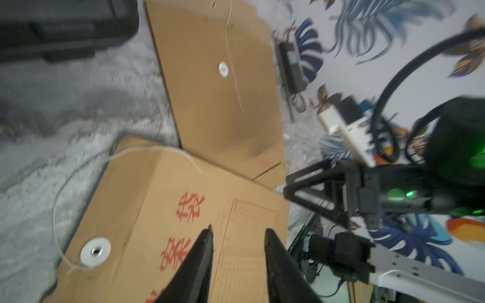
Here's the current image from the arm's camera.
- Hey, is the black case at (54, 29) within 81 millimeters of your fingertips right now? (yes/no)
- No
